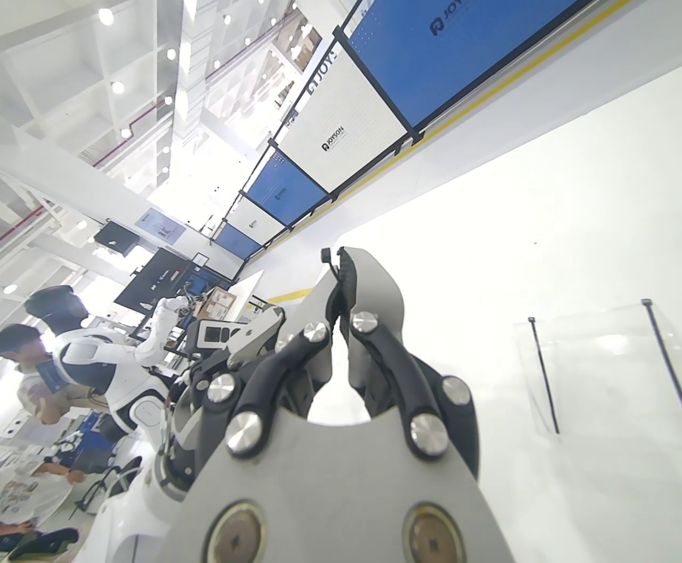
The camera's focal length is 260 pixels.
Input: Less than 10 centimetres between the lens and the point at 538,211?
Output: No.
